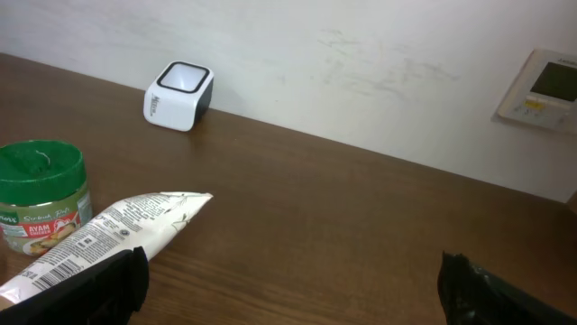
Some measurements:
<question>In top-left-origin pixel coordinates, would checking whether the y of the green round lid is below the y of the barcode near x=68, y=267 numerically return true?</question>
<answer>yes</answer>
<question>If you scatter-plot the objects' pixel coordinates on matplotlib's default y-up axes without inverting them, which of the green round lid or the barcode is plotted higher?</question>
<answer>the barcode</answer>
